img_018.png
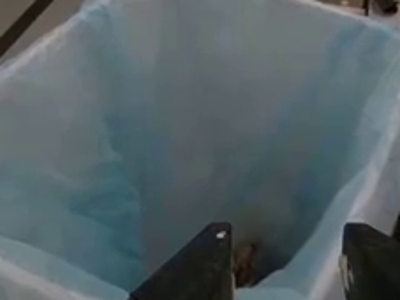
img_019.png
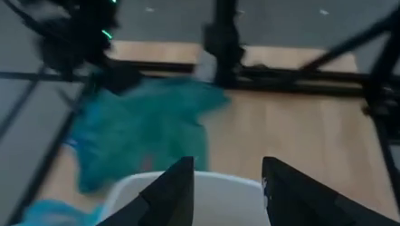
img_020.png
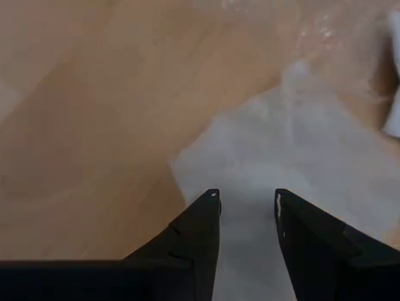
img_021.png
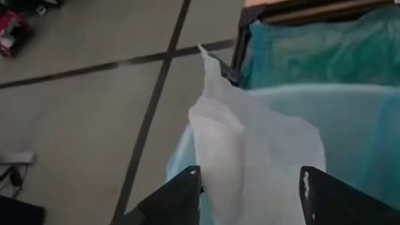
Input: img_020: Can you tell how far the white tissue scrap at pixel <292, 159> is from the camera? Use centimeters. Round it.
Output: Looks like 12 cm.
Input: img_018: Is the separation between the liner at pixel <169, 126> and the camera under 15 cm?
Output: No.
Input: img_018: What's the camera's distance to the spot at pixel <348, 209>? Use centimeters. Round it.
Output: It's roughly 21 cm from the lens.
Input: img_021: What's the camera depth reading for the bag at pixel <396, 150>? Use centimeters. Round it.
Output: About 18 cm from the camera.
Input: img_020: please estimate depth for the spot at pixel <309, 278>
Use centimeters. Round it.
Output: It's 7 cm away.
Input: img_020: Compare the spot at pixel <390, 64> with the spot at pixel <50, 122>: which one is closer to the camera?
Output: That's the spot at pixel <50, 122>.
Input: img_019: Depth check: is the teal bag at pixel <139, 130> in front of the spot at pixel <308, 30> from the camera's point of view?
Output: Yes.
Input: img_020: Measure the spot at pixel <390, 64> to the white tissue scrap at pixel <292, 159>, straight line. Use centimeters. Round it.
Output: 8 cm
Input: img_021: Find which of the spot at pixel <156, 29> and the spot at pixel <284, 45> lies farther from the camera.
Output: I think the spot at pixel <156, 29>.
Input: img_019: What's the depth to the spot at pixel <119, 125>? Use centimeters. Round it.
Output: I'd say 64 cm.
